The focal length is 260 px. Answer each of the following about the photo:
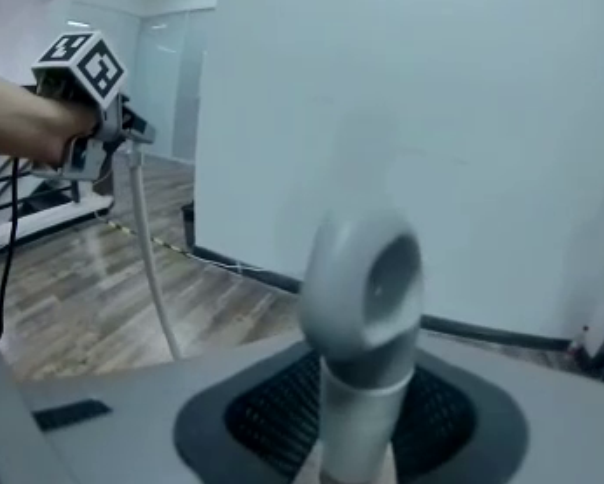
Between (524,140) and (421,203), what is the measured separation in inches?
20.99

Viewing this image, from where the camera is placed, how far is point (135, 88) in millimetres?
3806

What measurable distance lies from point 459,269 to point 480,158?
53.7 cm

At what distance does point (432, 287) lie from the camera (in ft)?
3.944

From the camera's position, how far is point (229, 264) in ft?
5.370

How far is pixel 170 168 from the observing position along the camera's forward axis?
355.3cm

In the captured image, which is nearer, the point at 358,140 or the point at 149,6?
the point at 358,140

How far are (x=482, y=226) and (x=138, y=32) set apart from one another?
5.483m

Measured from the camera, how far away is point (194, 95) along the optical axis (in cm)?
341.4

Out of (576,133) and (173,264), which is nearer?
(576,133)

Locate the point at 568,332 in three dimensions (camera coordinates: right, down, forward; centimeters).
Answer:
(141.0, 58.4, 99.7)

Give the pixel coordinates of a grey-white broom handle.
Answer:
[355, 322]

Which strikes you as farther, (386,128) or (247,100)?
(247,100)

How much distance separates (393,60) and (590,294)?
5.088 feet

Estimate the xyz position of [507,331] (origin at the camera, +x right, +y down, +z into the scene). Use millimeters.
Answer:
(1051, 523, 1133)

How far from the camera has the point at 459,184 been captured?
38.27 inches

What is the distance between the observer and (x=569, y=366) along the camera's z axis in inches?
37.30

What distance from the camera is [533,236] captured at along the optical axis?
36.07 inches
